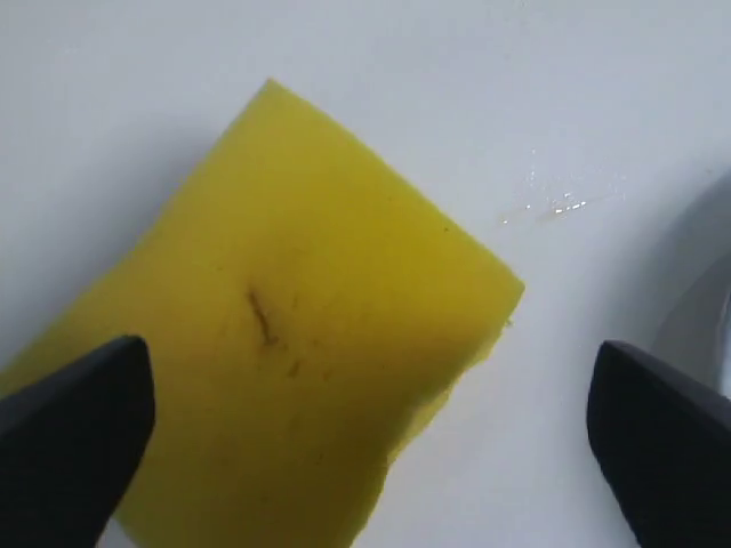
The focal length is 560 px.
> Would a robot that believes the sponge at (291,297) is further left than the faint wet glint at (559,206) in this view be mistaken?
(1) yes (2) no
2
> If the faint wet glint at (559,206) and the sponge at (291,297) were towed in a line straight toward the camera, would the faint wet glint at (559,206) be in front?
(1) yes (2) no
2
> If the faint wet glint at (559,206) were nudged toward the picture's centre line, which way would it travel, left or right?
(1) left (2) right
1
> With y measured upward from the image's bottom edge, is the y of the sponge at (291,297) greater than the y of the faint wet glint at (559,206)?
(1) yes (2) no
2
